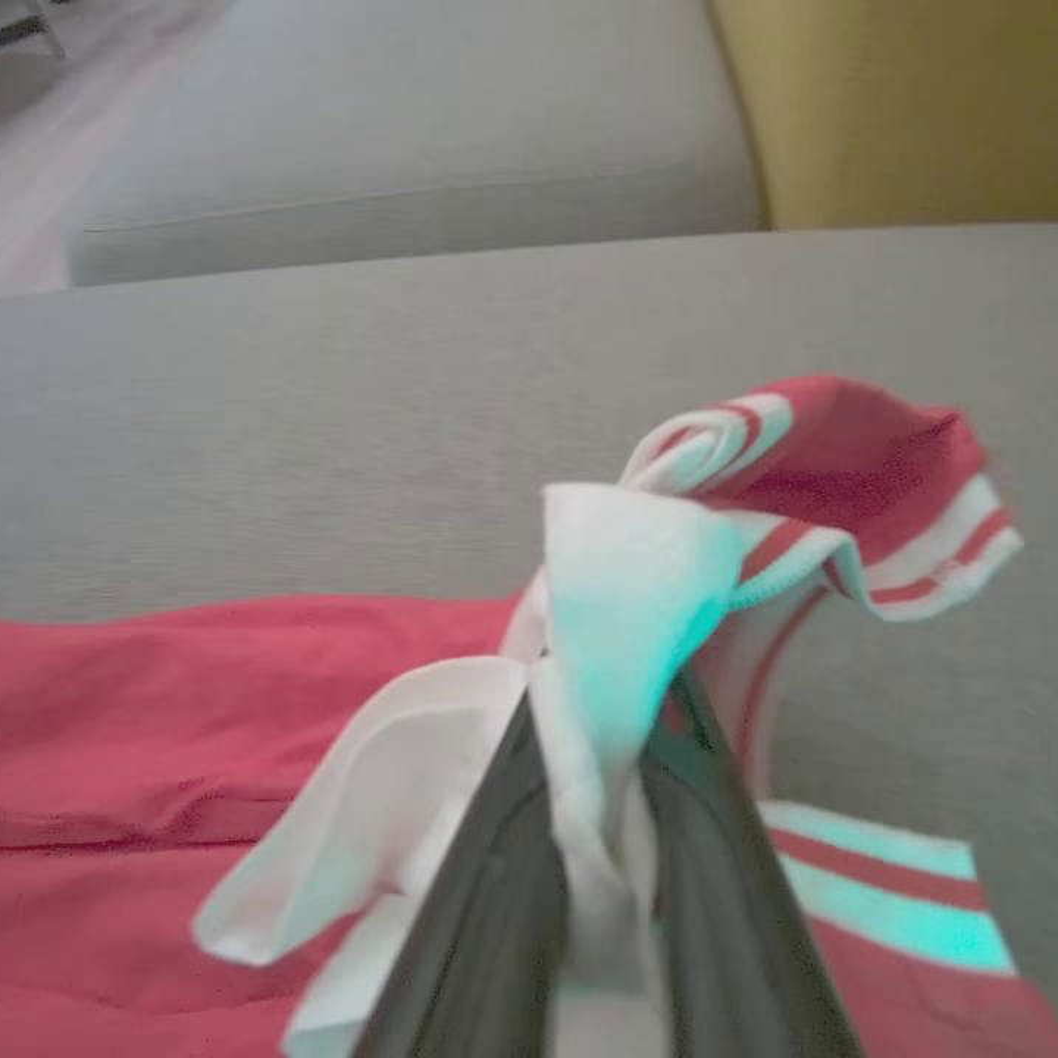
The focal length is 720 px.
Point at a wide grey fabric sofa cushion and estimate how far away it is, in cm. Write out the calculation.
Position in the image: (375, 127)
Edge pixels: (123, 145), (732, 95)
Apparent size = sqrt((732 - 123)**2 + (145 - 95)**2) = 611 px
Physical size ~ 50.2 cm
Depth = focal length * physical size / apparent size = 720 * 50.2 / 611 = 59.2 cm
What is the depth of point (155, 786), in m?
0.20
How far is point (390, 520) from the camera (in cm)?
26.3
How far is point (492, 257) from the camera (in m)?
0.38
